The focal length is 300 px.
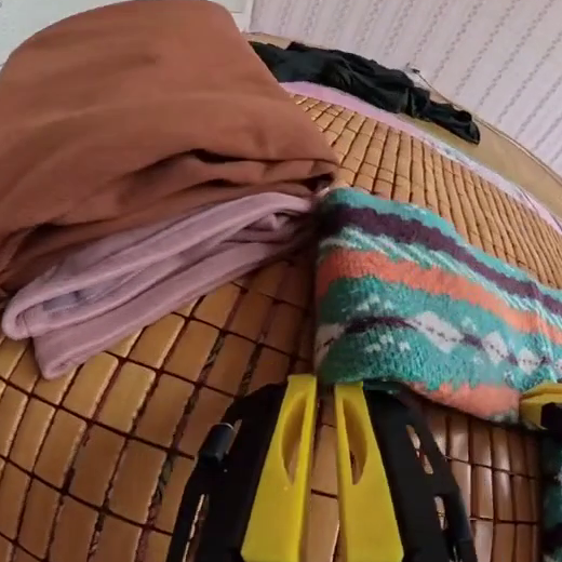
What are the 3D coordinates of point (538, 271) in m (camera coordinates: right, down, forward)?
(0.428, -0.049, 0.405)

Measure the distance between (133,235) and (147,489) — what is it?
15.0 cm

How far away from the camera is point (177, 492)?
13.5 cm

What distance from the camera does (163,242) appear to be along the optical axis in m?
0.197

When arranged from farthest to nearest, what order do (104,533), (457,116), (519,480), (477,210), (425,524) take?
(457,116)
(477,210)
(519,480)
(104,533)
(425,524)

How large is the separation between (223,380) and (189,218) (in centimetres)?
10.9

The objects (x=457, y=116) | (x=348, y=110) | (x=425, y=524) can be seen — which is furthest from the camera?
(x=457, y=116)

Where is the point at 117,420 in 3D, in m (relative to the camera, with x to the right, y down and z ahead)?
(-0.101, 0.075, 0.156)

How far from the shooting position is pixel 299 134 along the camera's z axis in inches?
8.58

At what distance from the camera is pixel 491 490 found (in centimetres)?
15.6

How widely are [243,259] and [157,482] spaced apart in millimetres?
169

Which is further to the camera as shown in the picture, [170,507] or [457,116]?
[457,116]

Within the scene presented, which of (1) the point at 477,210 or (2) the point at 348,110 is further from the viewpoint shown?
(2) the point at 348,110

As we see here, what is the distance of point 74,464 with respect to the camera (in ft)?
0.440

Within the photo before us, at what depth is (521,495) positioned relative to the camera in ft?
0.502

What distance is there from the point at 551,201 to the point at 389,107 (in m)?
0.638

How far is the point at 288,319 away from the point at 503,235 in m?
0.446

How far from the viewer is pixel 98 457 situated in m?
0.139

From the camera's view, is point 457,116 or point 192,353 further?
point 457,116

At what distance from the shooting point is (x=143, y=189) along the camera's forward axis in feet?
0.559

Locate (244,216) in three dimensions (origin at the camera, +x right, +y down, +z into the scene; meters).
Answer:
(-0.027, -0.048, 0.229)

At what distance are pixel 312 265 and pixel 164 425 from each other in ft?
0.570

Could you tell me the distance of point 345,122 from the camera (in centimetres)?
56.7
